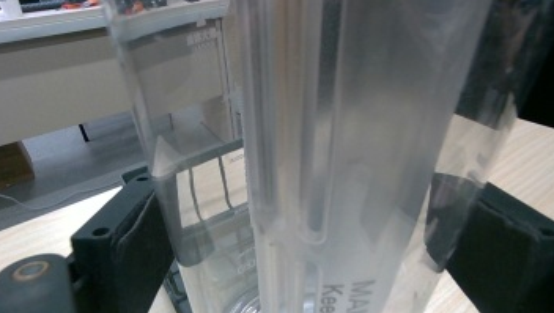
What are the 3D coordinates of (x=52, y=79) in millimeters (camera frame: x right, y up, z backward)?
(-847, 291, -1282)

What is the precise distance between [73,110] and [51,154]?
66.2 cm

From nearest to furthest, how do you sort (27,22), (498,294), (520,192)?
(498,294), (520,192), (27,22)

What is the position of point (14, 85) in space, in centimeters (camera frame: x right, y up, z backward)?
(-95.0, 25.7, -122.9)

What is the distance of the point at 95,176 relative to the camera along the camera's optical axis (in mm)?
1631

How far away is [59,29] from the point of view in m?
1.211

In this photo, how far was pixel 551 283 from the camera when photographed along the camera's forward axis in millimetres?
66

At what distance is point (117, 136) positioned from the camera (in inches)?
78.96

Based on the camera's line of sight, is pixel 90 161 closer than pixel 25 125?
No

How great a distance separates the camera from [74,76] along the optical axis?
1316 mm

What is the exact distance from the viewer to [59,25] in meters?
1.205

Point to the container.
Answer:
(320, 131)

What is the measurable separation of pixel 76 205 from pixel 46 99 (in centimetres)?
115.3

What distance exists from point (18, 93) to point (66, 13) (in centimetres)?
34.4

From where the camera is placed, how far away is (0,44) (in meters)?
1.157

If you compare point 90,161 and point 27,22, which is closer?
point 27,22

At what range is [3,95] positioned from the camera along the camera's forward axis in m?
1.224

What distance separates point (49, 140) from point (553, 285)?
238.9cm
